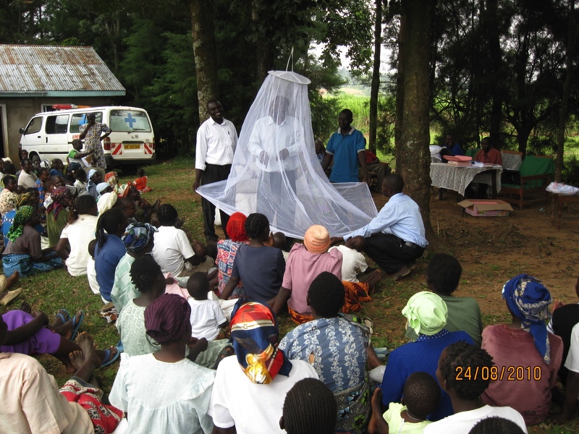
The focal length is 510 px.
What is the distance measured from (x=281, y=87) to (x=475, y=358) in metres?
4.23

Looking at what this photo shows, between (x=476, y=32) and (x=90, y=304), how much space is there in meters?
9.60

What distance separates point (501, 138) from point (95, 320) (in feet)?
31.9

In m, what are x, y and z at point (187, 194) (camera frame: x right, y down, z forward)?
(-2.14, -0.48, 10.77)

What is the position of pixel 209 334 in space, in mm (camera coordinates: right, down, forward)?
(-591, 868, 3775)

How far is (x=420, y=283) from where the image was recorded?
5207mm

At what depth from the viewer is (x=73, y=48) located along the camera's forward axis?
1895cm

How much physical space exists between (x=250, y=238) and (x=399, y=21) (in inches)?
414

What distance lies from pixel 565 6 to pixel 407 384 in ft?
32.6

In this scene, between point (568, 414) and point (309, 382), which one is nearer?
point (309, 382)

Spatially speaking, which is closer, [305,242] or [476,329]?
[476,329]

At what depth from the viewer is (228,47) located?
1567 cm

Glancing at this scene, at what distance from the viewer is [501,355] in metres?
2.84

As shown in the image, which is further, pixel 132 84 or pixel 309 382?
pixel 132 84

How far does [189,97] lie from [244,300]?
13.3 metres

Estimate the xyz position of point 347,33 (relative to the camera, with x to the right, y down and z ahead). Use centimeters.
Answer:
(173, -545, 1519)

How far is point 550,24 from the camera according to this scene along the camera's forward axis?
9984mm

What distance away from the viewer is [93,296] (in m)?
5.21

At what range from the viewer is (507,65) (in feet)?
34.6

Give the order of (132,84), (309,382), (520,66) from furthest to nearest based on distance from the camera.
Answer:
1. (132,84)
2. (520,66)
3. (309,382)

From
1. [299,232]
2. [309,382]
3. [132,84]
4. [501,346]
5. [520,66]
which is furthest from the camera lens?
[132,84]

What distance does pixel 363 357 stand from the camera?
270cm

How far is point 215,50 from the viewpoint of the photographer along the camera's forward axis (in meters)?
8.66
